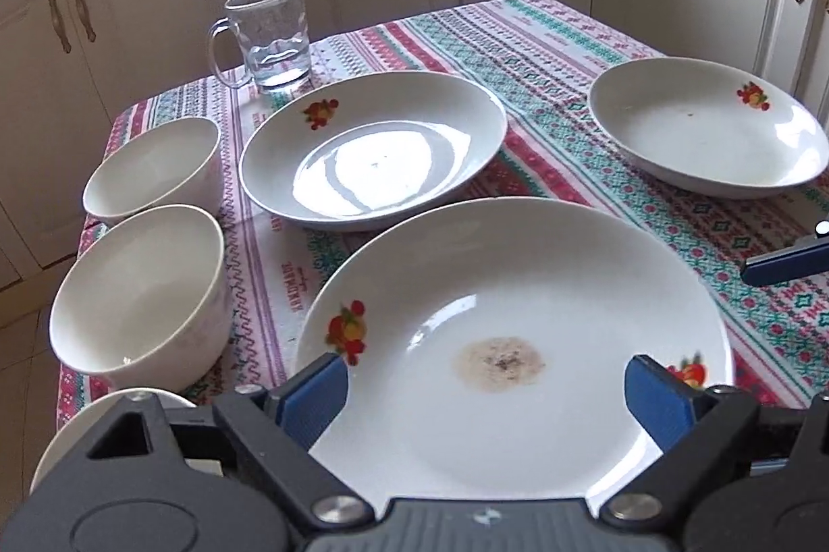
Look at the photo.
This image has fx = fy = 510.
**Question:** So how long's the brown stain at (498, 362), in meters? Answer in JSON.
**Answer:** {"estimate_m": 0.04}

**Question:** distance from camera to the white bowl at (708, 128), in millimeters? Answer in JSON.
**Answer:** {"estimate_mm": 356}

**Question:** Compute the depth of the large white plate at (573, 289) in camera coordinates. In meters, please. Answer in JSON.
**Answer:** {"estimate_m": 0.25}

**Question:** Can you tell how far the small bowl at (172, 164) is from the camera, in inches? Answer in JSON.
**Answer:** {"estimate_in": 13}

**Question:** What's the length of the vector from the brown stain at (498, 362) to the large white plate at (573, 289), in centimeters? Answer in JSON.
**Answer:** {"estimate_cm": 5}

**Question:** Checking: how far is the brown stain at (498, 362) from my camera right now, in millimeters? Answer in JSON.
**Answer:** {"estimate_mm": 223}

